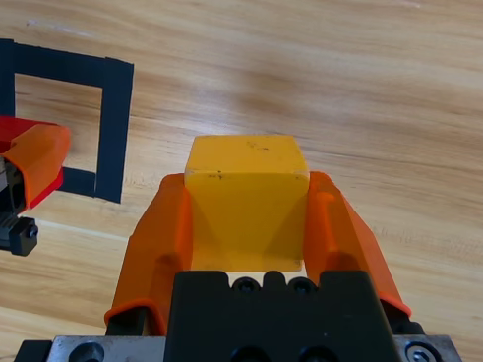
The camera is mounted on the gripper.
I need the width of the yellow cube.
4.0cm
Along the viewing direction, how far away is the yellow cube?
13.2cm
